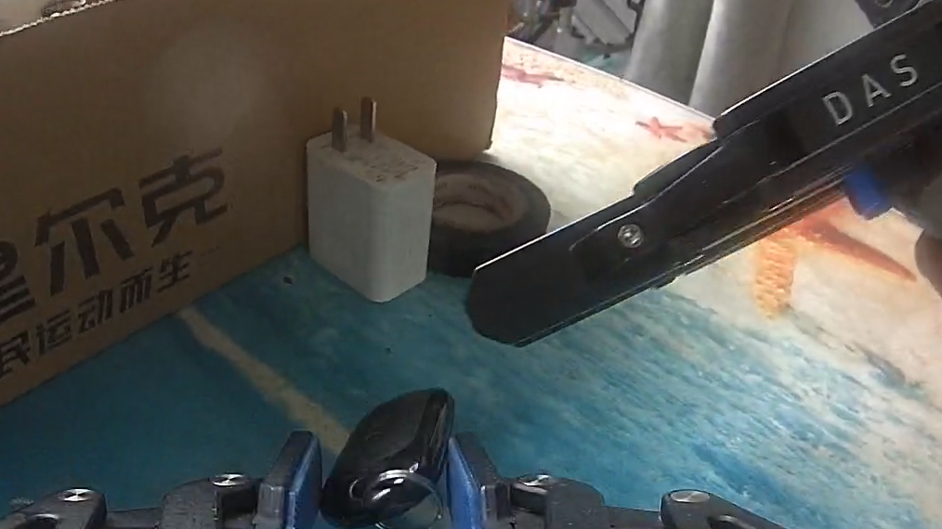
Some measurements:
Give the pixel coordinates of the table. (709, 400)
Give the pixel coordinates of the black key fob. (390, 456)
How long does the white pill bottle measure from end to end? I can't tell, because I don't see any white pill bottle.
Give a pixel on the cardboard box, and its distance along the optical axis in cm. (31, 251), 16.7 cm
